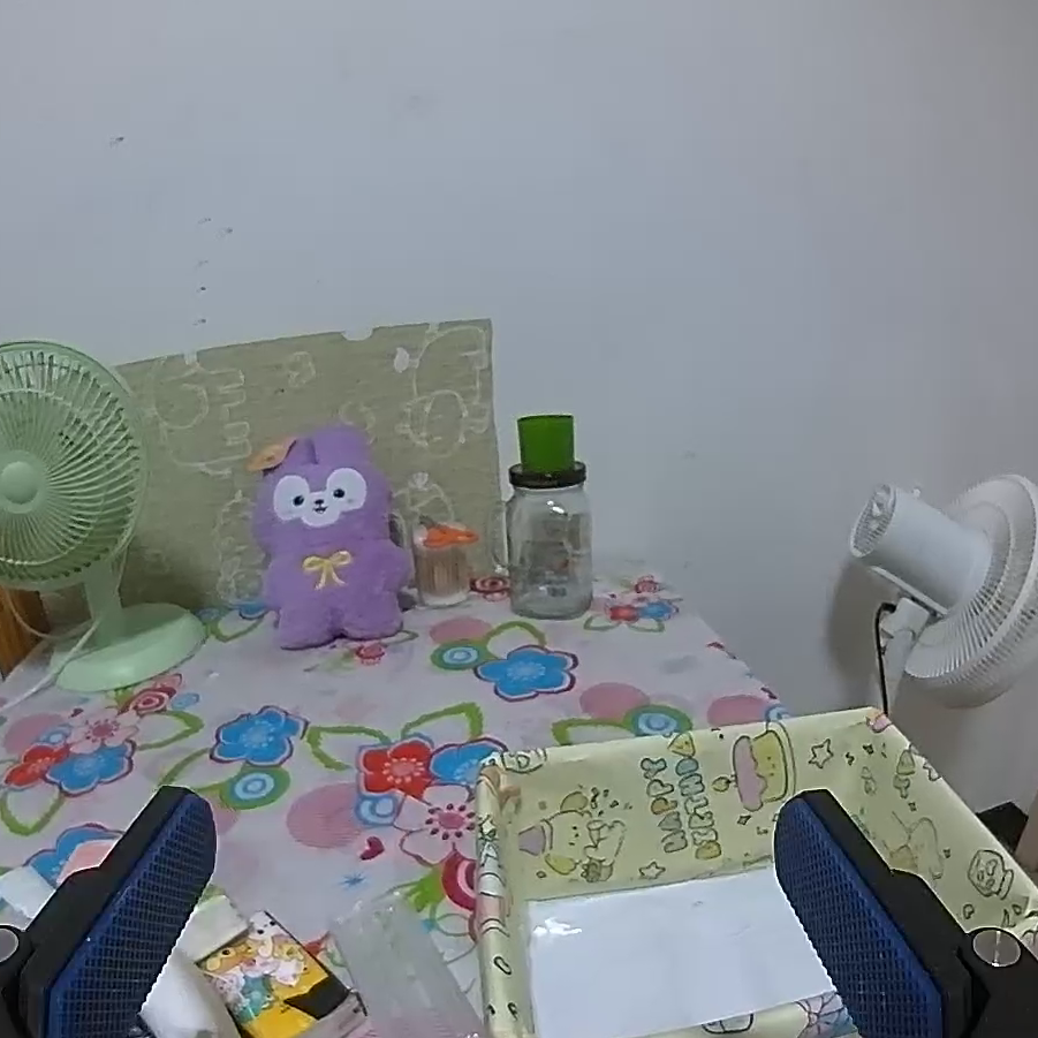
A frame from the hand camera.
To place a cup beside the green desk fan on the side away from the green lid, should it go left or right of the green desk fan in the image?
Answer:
Left
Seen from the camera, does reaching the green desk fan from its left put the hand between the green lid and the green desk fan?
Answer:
No
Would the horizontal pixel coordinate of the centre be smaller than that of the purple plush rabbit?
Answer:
No
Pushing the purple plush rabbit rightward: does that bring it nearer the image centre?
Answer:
Yes
